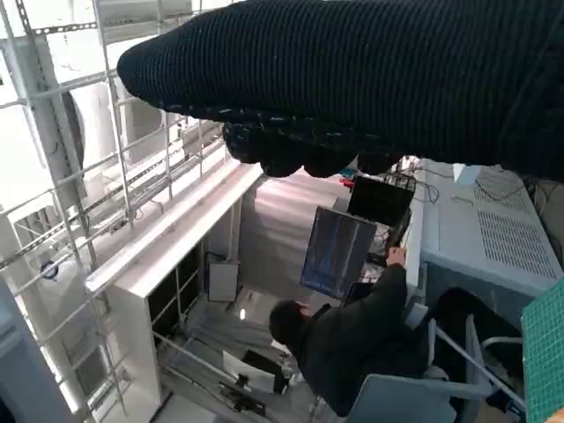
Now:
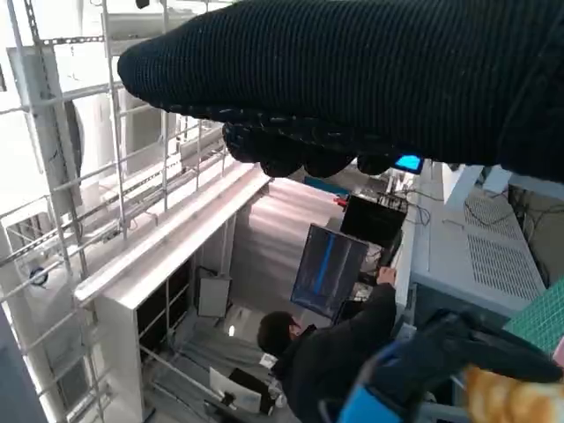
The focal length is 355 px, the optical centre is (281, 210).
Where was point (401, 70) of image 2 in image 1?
on the gripper
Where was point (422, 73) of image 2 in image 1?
on the gripper
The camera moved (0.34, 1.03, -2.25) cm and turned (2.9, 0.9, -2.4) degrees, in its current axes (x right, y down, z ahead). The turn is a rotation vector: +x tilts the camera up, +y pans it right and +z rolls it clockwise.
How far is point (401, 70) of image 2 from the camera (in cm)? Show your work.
Same point in image 1: it moves with the camera, so can't triangulate
Depth by eye ≈ 6.2 cm
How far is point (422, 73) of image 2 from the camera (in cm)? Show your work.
Same point in image 1: it moves with the camera, so can't triangulate
Depth by eye ≈ 6.1 cm
